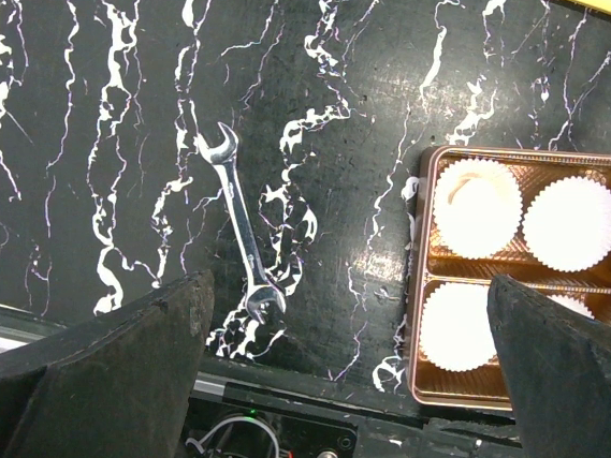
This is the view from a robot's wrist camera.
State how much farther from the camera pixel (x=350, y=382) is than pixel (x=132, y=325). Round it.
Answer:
32 cm.
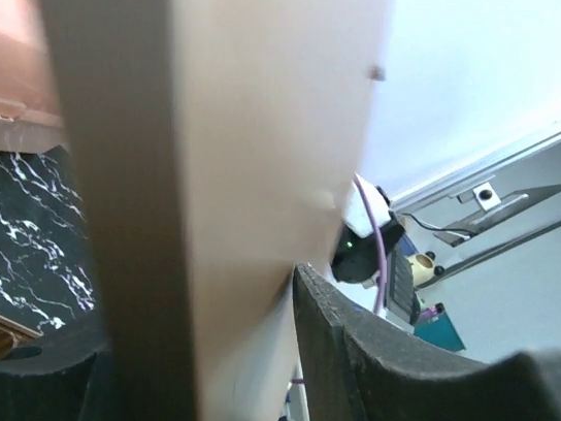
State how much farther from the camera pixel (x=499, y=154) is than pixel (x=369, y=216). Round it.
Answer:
34 cm.
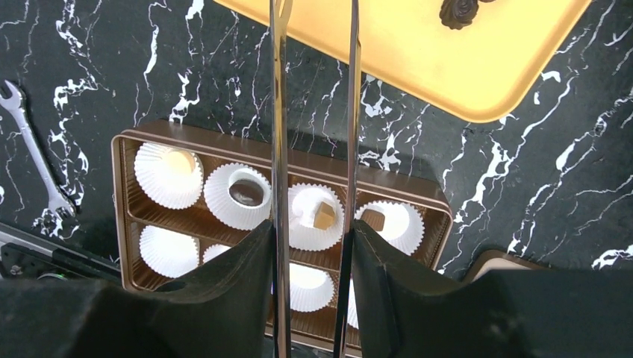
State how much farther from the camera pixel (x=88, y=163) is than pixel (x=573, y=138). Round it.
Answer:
9 cm.
